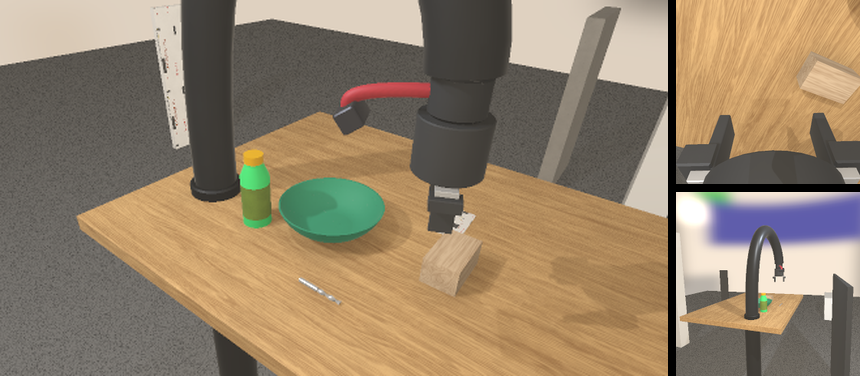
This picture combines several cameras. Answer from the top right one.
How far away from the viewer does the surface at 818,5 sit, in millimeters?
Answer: 215 millimeters.
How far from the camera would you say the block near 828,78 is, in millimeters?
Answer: 235 millimeters.
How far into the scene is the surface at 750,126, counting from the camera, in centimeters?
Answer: 35.4 centimeters.
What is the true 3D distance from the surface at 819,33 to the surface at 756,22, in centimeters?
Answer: 9.9 centimeters.
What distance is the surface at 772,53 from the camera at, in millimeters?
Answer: 254 millimeters.
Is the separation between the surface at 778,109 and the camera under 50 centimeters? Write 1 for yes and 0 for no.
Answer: 1
